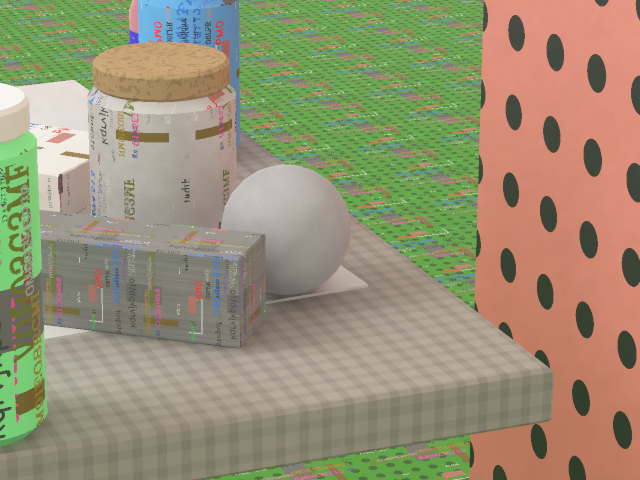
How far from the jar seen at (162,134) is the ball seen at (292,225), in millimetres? 108 millimeters
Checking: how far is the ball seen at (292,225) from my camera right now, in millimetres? 1099 millimeters
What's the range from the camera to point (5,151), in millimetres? 922 millimeters
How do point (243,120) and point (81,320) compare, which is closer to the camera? Point (81,320)
